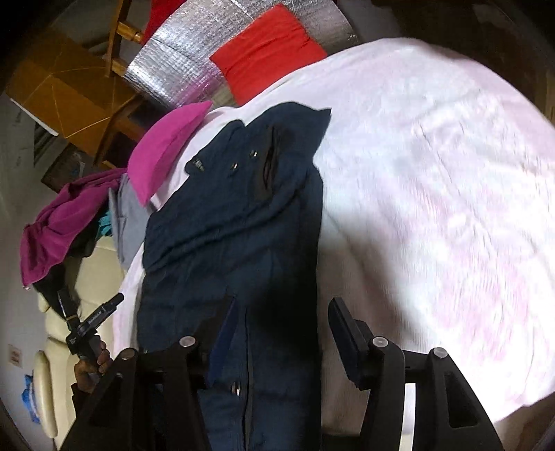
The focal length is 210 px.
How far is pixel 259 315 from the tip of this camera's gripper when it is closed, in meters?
0.081

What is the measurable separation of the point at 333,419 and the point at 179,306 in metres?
0.271

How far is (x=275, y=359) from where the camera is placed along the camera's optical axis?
0.570 ft

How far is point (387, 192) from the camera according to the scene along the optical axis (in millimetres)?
186

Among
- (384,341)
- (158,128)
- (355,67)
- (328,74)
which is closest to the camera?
(384,341)

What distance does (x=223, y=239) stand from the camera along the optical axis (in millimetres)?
290

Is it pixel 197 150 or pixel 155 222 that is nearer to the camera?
pixel 155 222

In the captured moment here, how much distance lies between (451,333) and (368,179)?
17.3cm

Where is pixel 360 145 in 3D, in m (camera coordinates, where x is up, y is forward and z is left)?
(0.129, 0.244, -0.104)

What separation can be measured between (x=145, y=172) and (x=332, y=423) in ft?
2.479

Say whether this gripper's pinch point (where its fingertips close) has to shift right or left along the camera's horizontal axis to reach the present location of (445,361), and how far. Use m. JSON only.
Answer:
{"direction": "right", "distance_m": 0.063}

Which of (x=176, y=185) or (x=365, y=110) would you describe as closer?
(x=365, y=110)

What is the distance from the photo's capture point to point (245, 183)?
28.2 cm

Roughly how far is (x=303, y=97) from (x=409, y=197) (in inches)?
14.24

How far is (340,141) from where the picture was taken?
0.877 ft

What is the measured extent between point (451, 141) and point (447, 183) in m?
0.065

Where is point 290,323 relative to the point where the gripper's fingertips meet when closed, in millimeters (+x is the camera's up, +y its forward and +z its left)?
(-34, 52, -7)

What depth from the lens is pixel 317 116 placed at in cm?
27.7

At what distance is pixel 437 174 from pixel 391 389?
19.8 centimetres

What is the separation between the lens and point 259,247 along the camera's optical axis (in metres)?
0.238

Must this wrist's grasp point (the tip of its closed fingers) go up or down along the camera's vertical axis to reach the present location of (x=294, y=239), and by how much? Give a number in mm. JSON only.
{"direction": "up", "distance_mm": 41}

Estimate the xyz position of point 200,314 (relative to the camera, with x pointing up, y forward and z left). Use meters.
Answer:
(-0.092, 0.255, 0.105)

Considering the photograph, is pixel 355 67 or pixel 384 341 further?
pixel 355 67

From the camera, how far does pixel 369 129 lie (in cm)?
24.6

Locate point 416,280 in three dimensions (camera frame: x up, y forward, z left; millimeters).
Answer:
(-28, 143, -106)

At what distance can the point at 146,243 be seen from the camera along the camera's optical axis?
0.457 m

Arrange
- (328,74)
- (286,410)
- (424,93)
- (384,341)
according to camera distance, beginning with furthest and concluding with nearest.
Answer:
(328,74) > (424,93) > (286,410) > (384,341)
